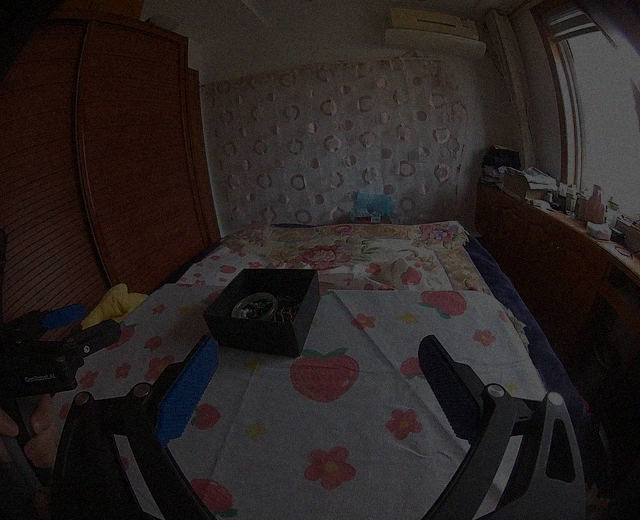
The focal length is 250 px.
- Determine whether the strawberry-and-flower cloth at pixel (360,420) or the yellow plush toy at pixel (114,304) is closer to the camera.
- the strawberry-and-flower cloth
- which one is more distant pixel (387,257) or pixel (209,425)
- pixel (387,257)
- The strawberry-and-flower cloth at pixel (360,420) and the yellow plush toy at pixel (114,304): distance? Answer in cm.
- 69.0 cm
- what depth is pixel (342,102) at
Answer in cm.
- 168.9 cm
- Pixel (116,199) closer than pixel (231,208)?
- yep
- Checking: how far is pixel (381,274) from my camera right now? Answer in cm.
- 96.6 cm
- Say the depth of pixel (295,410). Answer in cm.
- 22.2 cm
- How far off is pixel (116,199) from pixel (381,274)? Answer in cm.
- 113.4 cm
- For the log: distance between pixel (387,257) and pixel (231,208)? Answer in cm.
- 174.0 cm
